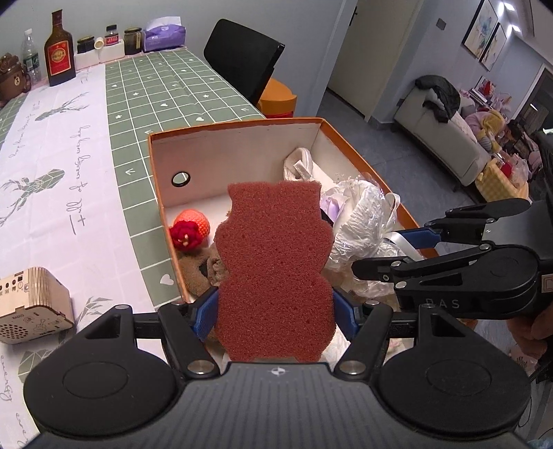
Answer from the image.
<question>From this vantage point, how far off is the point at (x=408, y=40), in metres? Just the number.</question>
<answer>1.533</answer>
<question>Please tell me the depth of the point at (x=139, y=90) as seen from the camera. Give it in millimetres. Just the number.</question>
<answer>483</answer>
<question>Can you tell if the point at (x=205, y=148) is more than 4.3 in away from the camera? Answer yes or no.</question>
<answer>yes</answer>
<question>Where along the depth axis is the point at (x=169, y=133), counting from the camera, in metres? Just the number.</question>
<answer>0.222</answer>
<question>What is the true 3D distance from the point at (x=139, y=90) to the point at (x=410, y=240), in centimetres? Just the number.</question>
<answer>62.7</answer>
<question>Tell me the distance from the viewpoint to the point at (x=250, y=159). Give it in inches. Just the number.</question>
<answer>12.1</answer>
